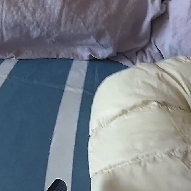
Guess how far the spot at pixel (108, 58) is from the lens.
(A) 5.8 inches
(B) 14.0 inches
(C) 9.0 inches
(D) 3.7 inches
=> B
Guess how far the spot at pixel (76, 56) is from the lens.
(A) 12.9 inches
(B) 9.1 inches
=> A
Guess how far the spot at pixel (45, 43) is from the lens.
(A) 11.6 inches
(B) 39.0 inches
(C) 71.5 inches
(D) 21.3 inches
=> A
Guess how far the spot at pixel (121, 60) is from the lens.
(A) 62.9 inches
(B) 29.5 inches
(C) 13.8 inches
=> C
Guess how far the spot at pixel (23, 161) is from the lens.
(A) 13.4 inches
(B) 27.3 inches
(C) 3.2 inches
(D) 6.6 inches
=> D
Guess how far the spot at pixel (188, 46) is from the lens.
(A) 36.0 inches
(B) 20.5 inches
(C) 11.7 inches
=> C
